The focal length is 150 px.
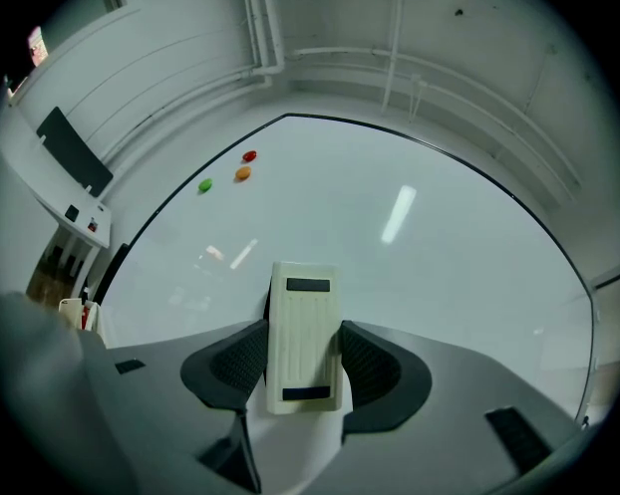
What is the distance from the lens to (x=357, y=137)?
0.256m

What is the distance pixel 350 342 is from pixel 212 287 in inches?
5.87

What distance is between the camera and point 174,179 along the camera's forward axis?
0.318 metres

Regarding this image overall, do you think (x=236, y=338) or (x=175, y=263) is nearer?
(x=236, y=338)

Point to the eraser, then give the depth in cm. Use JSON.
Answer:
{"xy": [303, 310], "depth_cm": 9.4}

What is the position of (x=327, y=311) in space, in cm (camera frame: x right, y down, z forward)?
(1.2, 4.2, 9.5)

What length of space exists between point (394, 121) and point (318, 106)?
0.740 metres

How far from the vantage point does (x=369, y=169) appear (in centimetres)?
20.4

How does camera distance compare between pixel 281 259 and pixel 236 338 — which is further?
pixel 281 259

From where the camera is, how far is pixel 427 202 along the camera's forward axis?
0.166m

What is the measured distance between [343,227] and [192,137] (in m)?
1.705

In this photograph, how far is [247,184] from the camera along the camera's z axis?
22.3cm

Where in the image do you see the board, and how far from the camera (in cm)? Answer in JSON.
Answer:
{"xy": [411, 259], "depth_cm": 13.6}

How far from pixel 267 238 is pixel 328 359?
0.132 metres

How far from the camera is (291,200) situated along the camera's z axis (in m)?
0.191

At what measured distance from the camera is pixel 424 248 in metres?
0.139

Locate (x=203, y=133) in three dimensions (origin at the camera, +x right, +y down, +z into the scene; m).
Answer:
(-1.008, -1.079, 1.043)

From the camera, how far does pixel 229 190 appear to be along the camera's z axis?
22.4 centimetres
